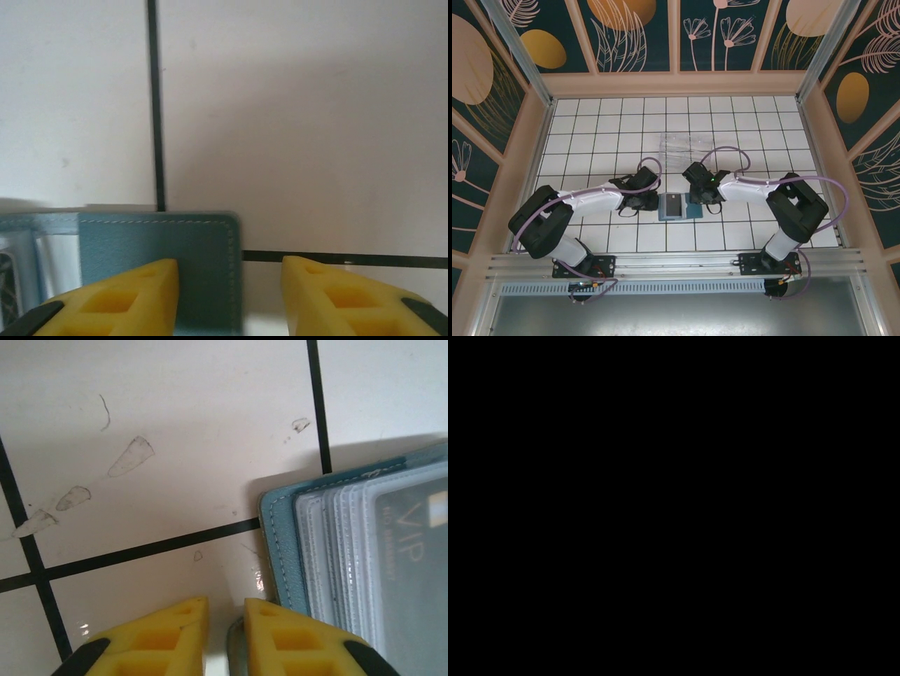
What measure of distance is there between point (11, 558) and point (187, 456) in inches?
2.37

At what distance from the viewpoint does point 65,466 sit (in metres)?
0.08

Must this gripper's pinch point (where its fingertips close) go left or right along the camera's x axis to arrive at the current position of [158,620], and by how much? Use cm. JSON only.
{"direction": "left", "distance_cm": 1.8}

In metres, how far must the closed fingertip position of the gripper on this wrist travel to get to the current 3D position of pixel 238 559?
0.02

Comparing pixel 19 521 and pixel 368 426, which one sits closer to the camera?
pixel 19 521

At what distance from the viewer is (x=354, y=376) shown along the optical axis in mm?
97

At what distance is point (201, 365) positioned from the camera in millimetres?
85

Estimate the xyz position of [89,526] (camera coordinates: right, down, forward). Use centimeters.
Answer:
(-4.1, 0.5, 8.4)

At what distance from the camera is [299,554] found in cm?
9.3

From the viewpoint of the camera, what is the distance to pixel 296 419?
9.4cm

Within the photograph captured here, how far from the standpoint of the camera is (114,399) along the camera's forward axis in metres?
0.08

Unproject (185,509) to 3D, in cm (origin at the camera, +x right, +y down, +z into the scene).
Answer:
(-1.2, 0.0, 9.0)

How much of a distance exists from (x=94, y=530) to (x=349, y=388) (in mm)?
98

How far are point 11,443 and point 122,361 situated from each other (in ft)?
0.13

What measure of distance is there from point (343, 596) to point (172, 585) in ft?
0.19

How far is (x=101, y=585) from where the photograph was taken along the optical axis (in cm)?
8.8

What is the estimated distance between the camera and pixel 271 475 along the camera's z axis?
0.10 m

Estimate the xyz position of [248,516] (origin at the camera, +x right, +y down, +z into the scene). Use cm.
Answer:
(0.9, 0.2, 9.6)

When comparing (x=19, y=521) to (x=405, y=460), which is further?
(x=405, y=460)

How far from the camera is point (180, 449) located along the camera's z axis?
87 mm

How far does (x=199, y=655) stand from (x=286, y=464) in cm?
6.5

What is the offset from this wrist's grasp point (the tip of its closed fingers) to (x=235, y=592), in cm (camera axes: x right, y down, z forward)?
(0.3, -0.5, 0.5)

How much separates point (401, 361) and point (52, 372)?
0.12 metres
